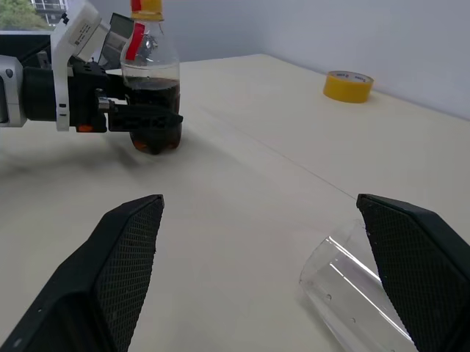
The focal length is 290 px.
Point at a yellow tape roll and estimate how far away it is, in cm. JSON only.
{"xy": [348, 87], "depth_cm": 54.5}
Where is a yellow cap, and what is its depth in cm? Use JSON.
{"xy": [147, 10], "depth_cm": 26.3}
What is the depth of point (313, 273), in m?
0.195
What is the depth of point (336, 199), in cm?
27.4
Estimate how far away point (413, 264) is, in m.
0.072
